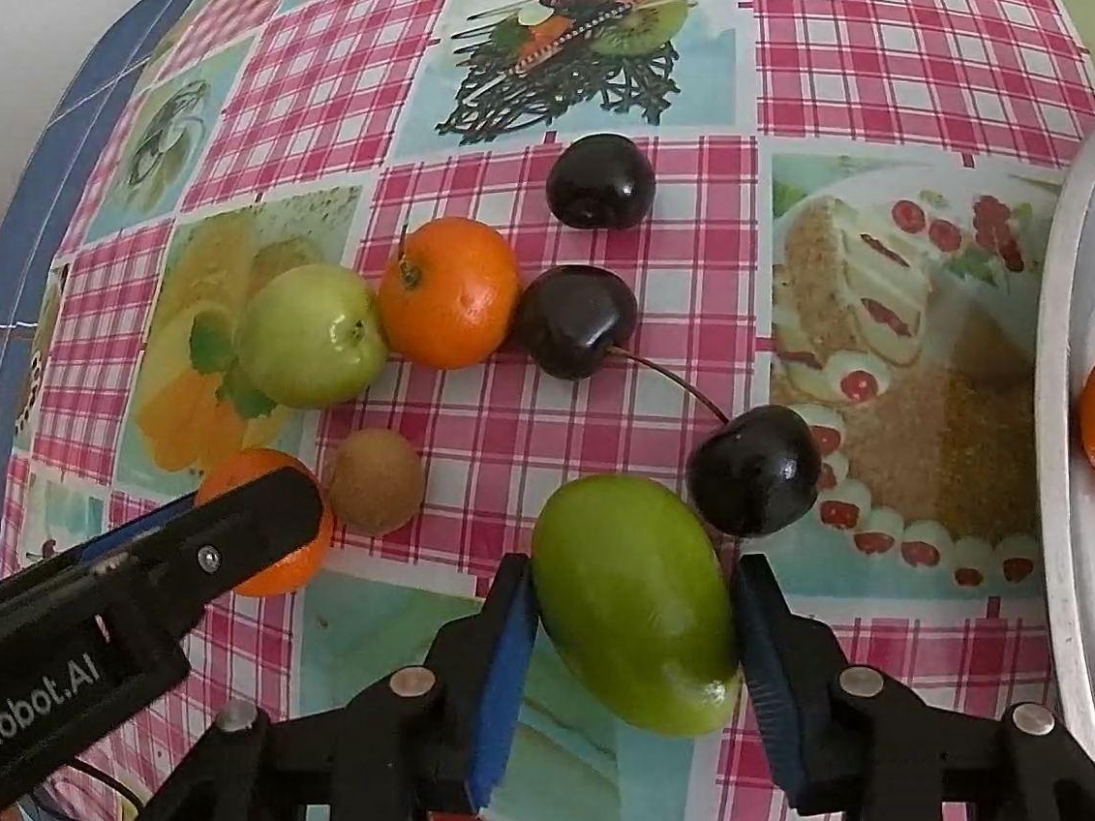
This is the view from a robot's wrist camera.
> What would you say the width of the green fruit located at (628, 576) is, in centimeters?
3.5 cm
